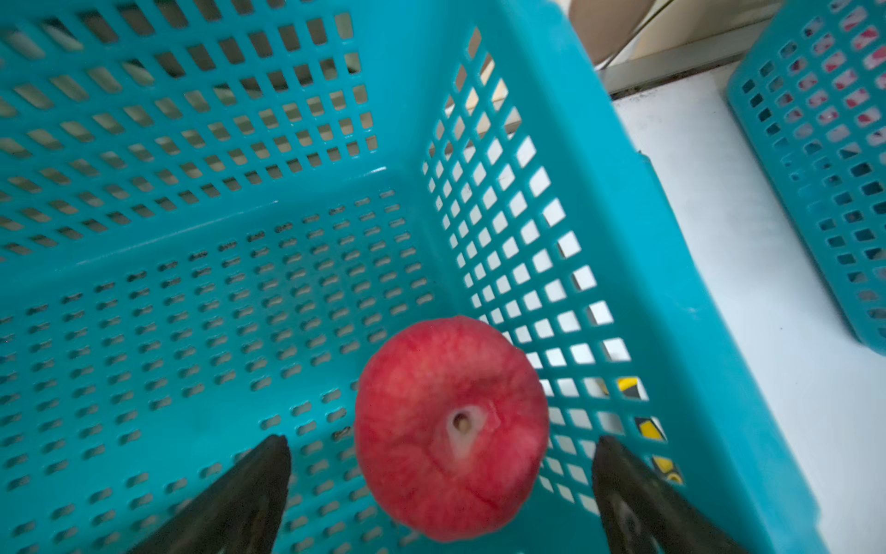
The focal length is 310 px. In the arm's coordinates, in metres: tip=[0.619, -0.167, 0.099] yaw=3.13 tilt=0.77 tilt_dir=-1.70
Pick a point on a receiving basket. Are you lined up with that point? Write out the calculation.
Receiving basket: pixel (191, 120)
Going straight down, the gripper lands at: (440, 448)
Offset right in the image: about -0.101 m
Offset up in the image: about 0.113 m
Image right, in the arm's axes = (cos(yaw), sin(yaw)) = (cos(3.13), sin(3.13)) = (-1.000, 0.012)
Image up, in the arm's axes = (-sin(yaw), cos(yaw)) = (-0.012, -1.000)
Move = offset right * image right + offset up * image up = -0.101 * (-1.000, 0.012) + 0.113 * (-0.012, -1.000) = (0.100, -0.114) m
Target = tip + move = (0.619, -0.167) + (0.100, -0.114) = (0.719, -0.281) m
Distance to move = sqrt(0.100^2 + (-0.114)^2) = 0.152 m
Lined up (within 0.02 m)? 0.152 >= 0.02, so no
